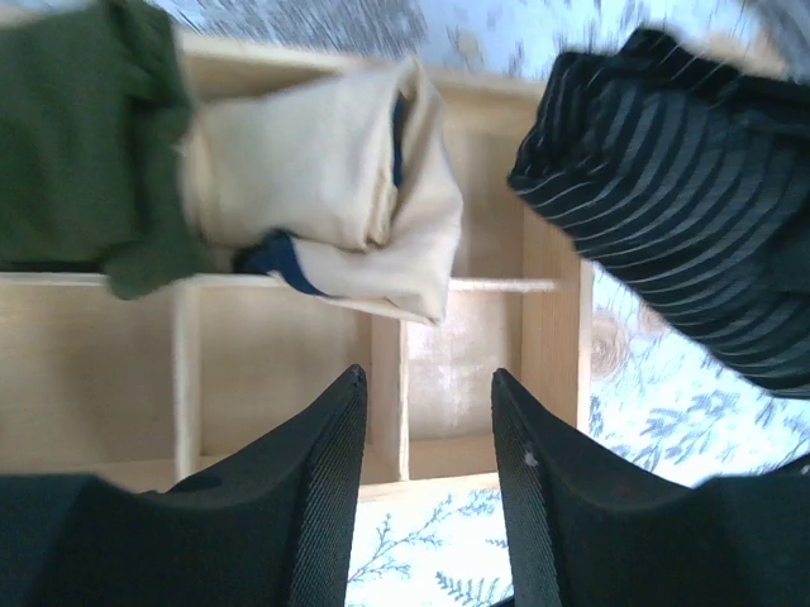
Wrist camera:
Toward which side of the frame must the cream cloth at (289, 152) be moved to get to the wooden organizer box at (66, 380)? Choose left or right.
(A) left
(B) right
(A) left
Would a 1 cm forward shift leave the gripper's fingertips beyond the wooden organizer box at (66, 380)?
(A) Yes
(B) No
(B) No
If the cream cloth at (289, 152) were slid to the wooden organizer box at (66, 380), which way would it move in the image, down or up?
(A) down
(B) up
(A) down
